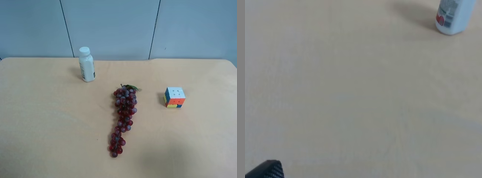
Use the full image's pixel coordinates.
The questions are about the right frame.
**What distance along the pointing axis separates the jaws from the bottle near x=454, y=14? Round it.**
The bottle near x=454, y=14: 42 centimeters.

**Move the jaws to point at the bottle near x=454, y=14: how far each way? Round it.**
You'd go 12 centimeters to the right and 2 centimeters up.

